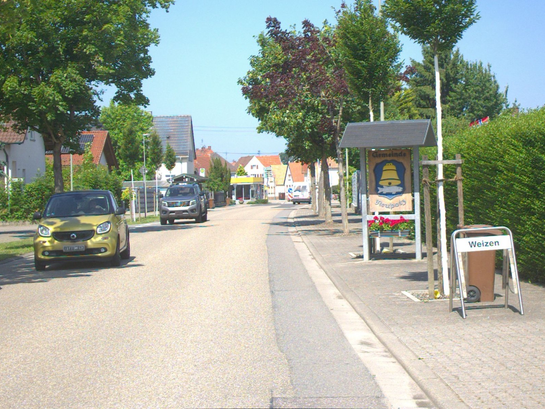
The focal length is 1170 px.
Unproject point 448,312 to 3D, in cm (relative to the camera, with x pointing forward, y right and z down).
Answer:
(1359, 205, 124)

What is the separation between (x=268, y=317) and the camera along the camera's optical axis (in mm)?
13716

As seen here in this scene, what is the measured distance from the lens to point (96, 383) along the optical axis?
9.10m

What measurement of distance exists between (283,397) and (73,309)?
6.85 metres

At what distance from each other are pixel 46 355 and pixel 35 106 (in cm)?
3058

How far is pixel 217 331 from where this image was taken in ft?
40.7

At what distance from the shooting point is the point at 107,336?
12.0 m

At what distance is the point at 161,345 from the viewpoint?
11.4 metres

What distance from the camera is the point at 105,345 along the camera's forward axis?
11484 mm

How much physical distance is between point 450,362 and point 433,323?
9.05 ft

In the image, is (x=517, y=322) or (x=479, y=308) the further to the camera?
(x=479, y=308)

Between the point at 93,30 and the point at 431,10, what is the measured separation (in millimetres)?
25568

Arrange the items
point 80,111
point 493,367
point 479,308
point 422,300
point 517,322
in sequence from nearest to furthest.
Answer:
1. point 493,367
2. point 517,322
3. point 479,308
4. point 422,300
5. point 80,111

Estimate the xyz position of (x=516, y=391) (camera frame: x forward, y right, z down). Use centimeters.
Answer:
(855, 179, 136)

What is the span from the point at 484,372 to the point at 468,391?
875 millimetres

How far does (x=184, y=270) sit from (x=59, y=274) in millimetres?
2312

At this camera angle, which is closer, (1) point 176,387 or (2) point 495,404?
(2) point 495,404

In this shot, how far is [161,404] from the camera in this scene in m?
8.20

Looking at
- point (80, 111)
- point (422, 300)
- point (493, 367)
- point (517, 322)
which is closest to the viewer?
point (493, 367)

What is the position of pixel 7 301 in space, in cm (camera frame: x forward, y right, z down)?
(1638, -371, 135)

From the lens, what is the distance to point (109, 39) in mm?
39627

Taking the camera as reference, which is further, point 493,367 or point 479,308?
point 479,308

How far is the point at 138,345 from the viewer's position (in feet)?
37.5
